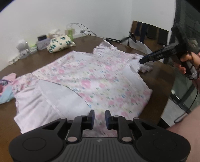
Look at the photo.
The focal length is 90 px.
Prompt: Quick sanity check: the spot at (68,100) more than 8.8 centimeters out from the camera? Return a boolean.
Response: true

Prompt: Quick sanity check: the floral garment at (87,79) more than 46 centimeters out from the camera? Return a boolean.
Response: false

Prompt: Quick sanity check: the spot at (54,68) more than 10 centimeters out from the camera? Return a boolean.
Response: true

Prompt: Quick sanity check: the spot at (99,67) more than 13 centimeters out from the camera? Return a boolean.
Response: true

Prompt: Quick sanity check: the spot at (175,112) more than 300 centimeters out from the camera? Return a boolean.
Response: false

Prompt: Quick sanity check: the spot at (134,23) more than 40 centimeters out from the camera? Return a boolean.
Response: true

